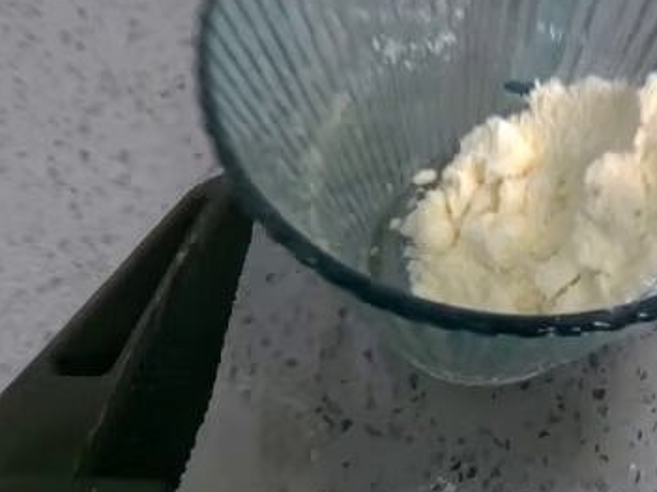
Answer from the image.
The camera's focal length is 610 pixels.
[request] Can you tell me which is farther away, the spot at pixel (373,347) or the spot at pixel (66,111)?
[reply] The spot at pixel (66,111).
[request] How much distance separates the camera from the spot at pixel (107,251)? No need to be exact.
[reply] Approximately 0.20 m.
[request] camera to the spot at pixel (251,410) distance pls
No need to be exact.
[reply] Approximately 0.17 m.
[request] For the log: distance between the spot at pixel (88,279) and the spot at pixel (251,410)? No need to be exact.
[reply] Approximately 0.07 m.
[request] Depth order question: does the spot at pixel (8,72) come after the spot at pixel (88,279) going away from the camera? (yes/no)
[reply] Yes.
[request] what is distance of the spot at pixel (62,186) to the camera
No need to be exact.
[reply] Approximately 0.21 m.
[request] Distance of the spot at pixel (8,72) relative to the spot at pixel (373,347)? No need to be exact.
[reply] Approximately 0.17 m.
